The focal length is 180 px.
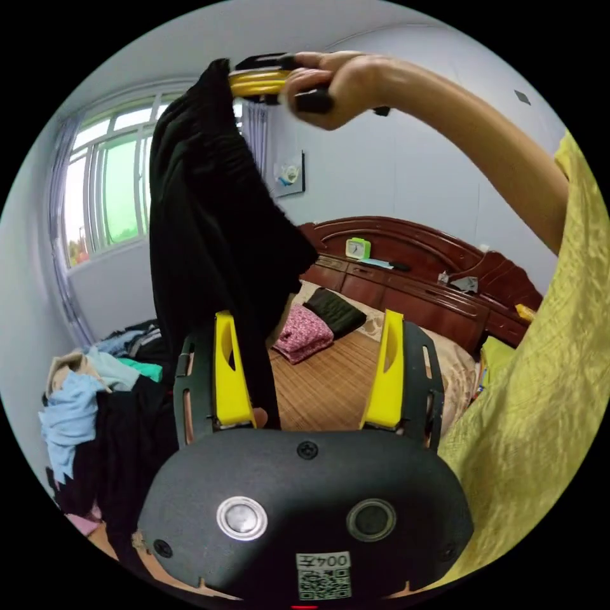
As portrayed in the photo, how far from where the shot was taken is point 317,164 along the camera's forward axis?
171.8cm

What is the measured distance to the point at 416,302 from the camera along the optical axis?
40.07 inches

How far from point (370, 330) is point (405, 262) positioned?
57.3 cm

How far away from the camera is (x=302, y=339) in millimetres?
820

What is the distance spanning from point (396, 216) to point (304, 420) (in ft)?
4.88

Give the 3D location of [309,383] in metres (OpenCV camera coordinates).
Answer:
(0.009, 0.326, 0.763)

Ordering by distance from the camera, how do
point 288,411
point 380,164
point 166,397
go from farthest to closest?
point 380,164
point 288,411
point 166,397

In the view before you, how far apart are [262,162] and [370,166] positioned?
1995 mm

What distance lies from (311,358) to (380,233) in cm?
108.8

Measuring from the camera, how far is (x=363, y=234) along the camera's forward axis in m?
1.41

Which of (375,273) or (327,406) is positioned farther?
(375,273)

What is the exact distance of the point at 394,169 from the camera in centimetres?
108.4

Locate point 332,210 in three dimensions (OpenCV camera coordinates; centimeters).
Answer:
(25.7, -107.0, 172.2)

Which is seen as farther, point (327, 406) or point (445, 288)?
point (445, 288)

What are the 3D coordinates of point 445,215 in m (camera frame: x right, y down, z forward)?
(0.955, -0.659, 0.917)

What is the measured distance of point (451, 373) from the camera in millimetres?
686

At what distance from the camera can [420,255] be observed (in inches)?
42.13

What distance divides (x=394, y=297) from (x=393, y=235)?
1.594 feet

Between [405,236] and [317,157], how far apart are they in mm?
1530

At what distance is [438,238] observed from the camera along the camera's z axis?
3.078 feet

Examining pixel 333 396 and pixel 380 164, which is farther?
pixel 380 164

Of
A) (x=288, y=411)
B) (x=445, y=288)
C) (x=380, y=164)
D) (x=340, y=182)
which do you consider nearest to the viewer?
(x=288, y=411)

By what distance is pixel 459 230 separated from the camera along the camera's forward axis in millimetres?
877
